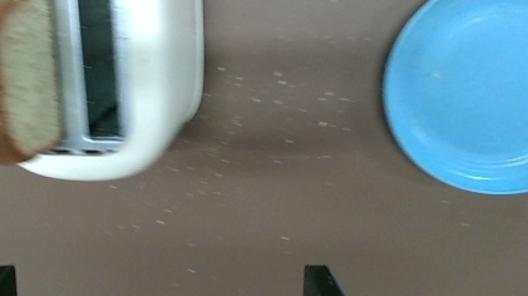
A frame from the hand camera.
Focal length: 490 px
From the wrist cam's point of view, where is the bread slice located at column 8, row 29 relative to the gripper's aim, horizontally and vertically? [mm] left by 90 millimetres, up by 87 millimetres
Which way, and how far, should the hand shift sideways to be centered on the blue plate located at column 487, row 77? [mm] right by 272 millimetres
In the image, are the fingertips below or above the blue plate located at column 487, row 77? below
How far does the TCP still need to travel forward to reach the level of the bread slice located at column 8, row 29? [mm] around 107 millimetres
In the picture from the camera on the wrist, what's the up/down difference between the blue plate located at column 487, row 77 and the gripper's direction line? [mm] up by 52 millimetres
